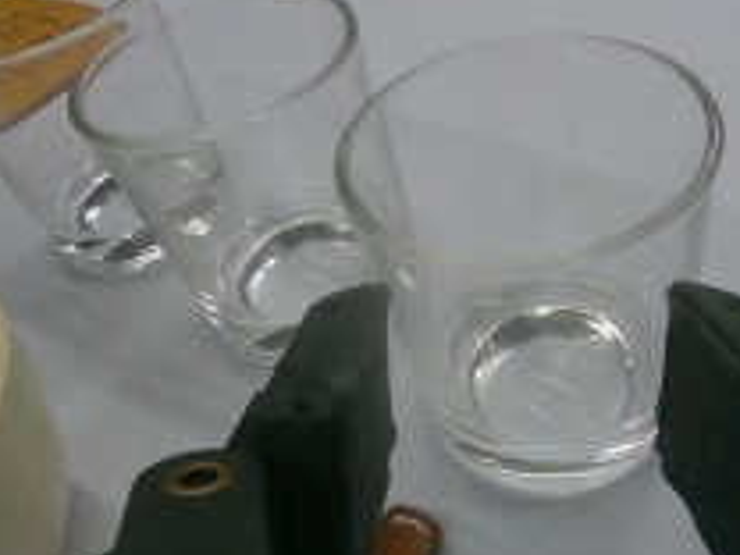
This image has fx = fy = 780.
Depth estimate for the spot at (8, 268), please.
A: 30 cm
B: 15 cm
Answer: A: 30 cm
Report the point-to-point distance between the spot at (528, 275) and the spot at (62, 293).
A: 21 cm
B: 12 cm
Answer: A: 21 cm
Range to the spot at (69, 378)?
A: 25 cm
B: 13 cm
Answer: A: 25 cm
